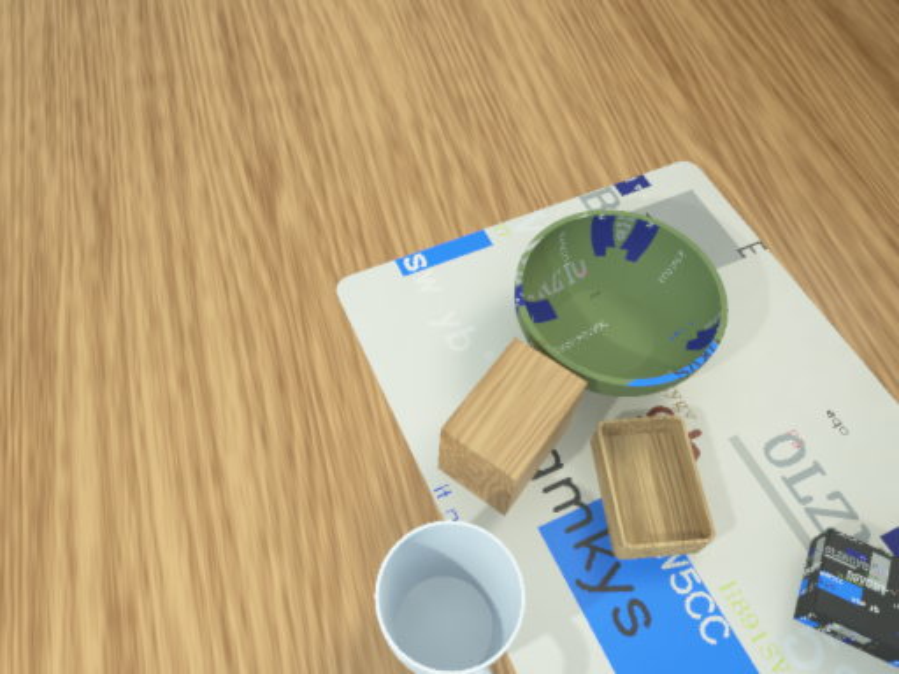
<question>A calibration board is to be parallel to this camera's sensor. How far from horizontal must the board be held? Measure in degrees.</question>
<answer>31</answer>
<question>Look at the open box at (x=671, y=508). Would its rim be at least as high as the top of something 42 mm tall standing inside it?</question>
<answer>No.</answer>
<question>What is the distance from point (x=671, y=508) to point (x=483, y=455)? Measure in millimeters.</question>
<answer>134</answer>
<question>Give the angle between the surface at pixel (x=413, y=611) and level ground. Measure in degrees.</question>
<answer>0</answer>
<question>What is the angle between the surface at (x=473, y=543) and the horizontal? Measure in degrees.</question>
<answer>87</answer>
